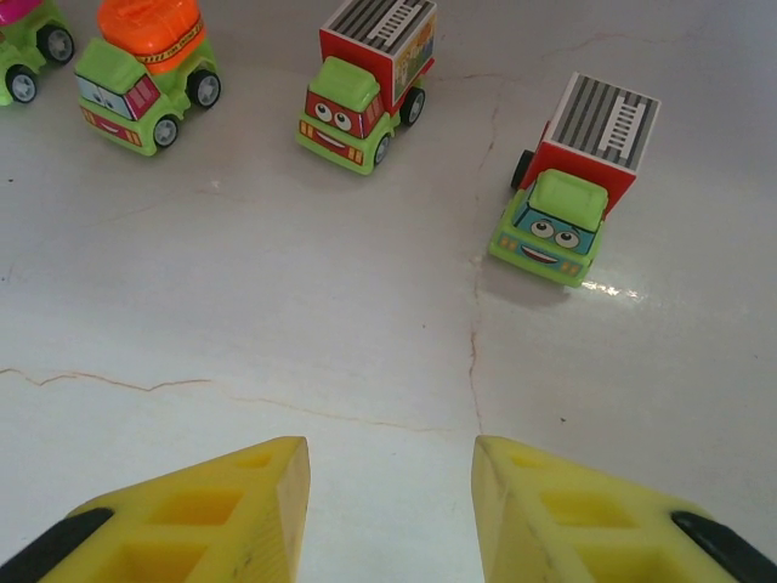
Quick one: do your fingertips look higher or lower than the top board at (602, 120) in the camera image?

lower

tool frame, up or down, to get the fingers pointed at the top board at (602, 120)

up

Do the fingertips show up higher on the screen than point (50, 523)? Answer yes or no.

yes

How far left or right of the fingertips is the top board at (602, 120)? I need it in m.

right by 0.057 meters

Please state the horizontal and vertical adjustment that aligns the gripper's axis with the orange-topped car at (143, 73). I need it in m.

left by 0.079 meters, up by 0.067 meters

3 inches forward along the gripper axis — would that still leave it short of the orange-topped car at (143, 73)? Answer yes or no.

yes

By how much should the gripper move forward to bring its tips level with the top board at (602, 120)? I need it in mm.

67 millimeters

